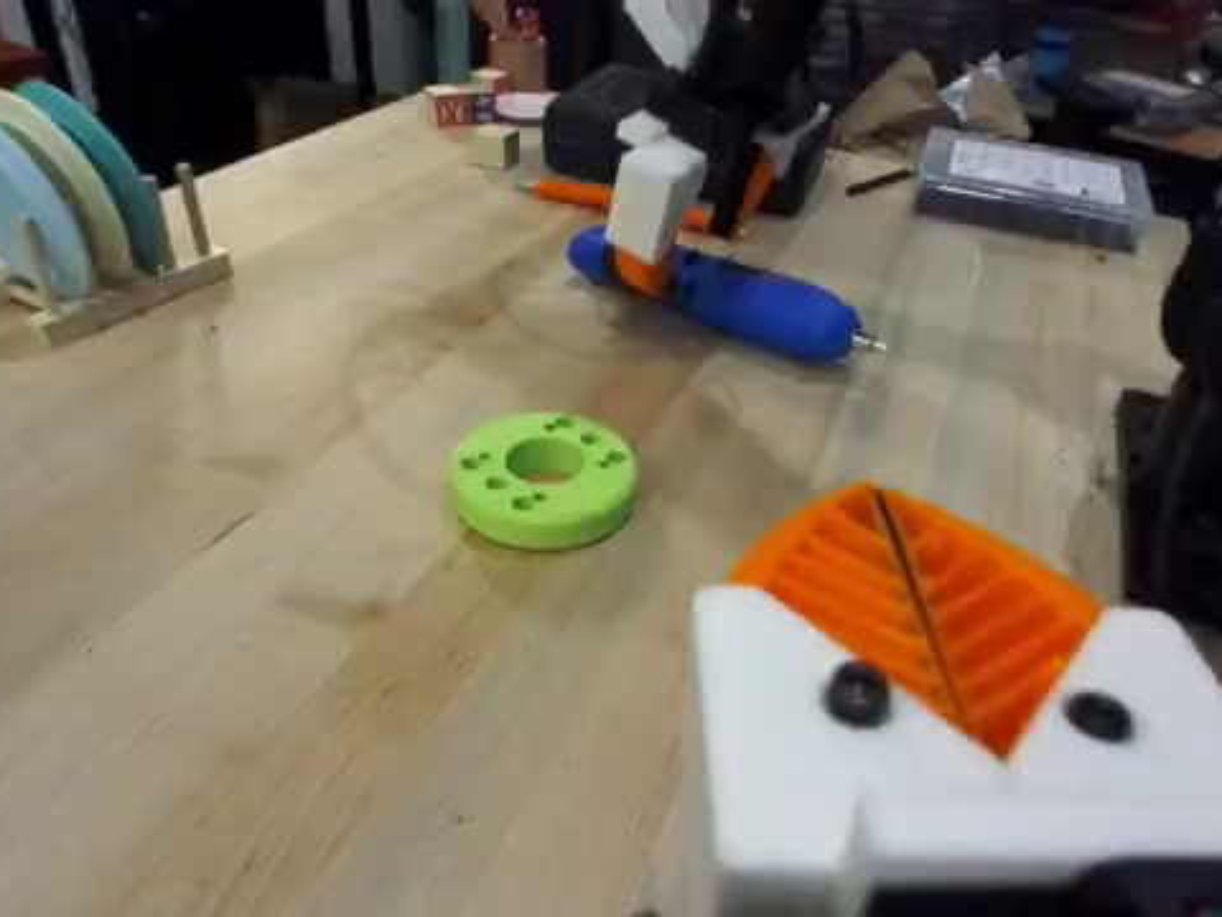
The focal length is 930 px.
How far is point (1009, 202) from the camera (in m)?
0.79
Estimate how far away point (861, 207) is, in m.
0.82
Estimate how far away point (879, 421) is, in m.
0.53
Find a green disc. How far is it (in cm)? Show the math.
Position in the image: (540, 472)
Edges: (451, 481), (635, 481)
Size in pixels = 635 - 451 = 184 px
True size: about 8.4 cm
Distance from the camera = focal length * true size / size in pixels = 930 * 8.4 / 184 = 42.5 cm
